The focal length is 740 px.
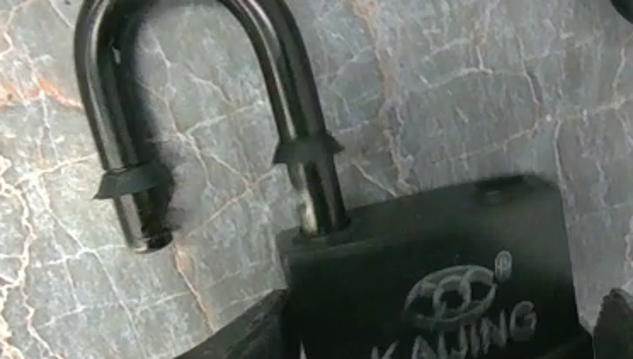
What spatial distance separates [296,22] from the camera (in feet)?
0.464

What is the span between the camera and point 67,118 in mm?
147

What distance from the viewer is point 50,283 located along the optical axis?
155mm

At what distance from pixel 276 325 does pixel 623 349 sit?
59 millimetres

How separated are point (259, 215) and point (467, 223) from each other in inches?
1.73

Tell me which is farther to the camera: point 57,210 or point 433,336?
point 57,210

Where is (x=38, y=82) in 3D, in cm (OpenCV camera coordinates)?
(-4.9, -1.7, 14.5)

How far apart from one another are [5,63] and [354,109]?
0.204 feet

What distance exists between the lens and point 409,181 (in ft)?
0.490

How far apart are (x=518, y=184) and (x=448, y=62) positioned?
28 mm

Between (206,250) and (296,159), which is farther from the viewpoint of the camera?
(206,250)

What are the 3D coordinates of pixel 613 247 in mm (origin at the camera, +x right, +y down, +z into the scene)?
(65, 15, 153)

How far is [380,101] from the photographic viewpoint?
0.145 meters

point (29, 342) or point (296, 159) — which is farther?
point (29, 342)

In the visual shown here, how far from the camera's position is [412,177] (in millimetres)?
149

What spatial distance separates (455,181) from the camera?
14.9cm

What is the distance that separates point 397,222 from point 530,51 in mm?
44

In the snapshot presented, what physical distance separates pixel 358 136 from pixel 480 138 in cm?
2.5

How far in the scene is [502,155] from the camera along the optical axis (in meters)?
0.148

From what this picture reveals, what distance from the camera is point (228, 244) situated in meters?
0.153

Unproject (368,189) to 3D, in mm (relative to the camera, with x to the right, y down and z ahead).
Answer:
(11, 2, 150)
